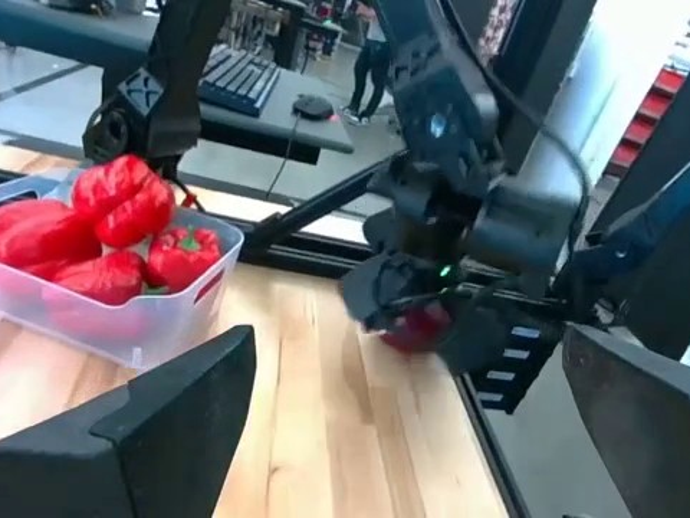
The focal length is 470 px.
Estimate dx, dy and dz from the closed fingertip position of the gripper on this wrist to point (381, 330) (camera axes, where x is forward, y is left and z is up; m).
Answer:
(0.302, -0.017, -0.043)

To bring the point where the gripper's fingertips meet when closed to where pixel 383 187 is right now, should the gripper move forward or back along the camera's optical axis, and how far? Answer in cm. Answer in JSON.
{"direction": "forward", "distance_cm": 25.0}

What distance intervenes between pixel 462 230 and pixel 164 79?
12.16 inches

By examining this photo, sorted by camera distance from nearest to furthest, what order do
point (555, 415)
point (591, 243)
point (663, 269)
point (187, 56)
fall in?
point (187, 56), point (591, 243), point (555, 415), point (663, 269)

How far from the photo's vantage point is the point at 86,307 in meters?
0.359

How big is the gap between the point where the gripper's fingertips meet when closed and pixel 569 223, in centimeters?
25.5

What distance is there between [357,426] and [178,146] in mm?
337

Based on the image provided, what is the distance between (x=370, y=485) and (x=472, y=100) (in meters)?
0.285

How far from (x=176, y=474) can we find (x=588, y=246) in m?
0.644

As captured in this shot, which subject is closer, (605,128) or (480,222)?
(480,222)

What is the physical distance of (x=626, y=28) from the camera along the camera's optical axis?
330.6 cm

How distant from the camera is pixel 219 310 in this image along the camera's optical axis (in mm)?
469

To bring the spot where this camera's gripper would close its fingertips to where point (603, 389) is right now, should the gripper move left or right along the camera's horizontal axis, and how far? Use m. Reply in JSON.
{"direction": "right", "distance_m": 0.034}

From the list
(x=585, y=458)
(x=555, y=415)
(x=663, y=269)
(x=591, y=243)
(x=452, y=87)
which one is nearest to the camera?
(x=452, y=87)

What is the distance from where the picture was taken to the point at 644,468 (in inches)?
3.02

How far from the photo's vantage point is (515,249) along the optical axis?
327mm

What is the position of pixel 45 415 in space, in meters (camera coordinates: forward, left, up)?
(0.327, 0.206, -0.107)

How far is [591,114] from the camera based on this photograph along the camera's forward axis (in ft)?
11.922

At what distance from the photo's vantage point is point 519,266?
13.09 inches

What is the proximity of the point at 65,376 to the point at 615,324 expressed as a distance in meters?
3.074

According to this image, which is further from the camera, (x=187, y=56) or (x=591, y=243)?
(x=591, y=243)

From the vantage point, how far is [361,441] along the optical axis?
0.380 metres

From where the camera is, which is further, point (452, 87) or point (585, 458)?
point (585, 458)

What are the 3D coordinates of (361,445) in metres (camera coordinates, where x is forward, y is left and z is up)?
(0.375, -0.014, -0.151)

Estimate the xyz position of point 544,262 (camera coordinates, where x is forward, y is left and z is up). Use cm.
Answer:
(32.2, -14.1, -0.3)

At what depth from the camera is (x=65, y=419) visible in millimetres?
65

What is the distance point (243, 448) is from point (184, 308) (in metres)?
0.115
